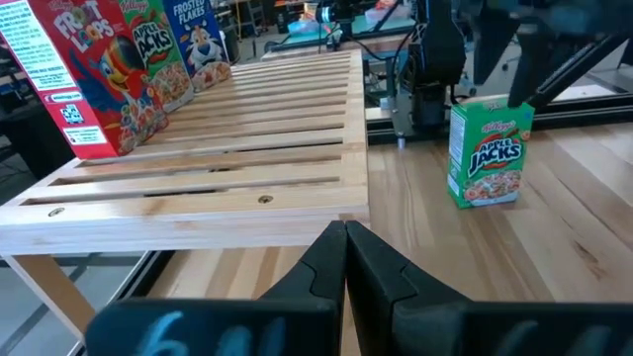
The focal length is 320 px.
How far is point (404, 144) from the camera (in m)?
0.56
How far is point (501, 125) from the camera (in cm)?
34.4
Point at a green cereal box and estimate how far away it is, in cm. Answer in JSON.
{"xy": [491, 127], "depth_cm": 34.5}
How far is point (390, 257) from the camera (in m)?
0.08
